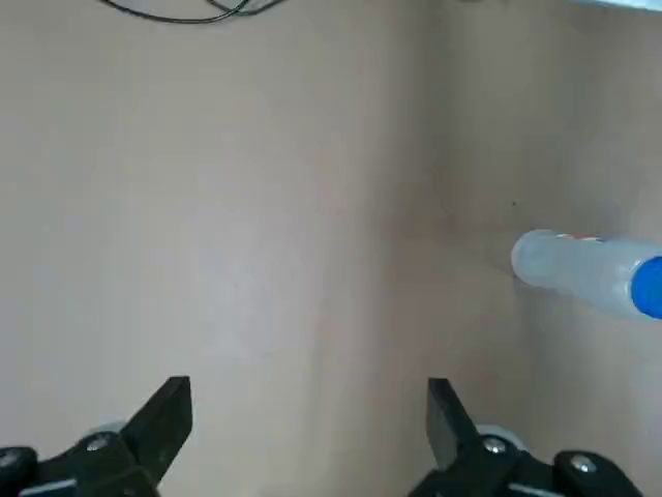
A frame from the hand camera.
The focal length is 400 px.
[request] Tell me the distance between the camera and the spot at (x=221, y=45). Give it in cm. Answer in a sentence.
[reply] I'd estimate 57cm.
[request] Say whether the drink bottle located at (x=590, y=271) sits closer to the lens than the spot at (x=452, y=411) does.
[reply] no
[request] Distance of the spot at (x=620, y=164) from the lens? Give it in cm. Tell me briefly.
[reply] Depth: 61cm.
[request] Distance of the spot at (x=30, y=290) from the lens? Give it in cm. Tell me briefly.
[reply] Estimated at 60cm.
[request] Measure the spot at (x=620, y=164) to the drink bottle located at (x=590, y=271), straight line. Give it in cm. Answer in a sentence.
[reply] I'd say 28cm.
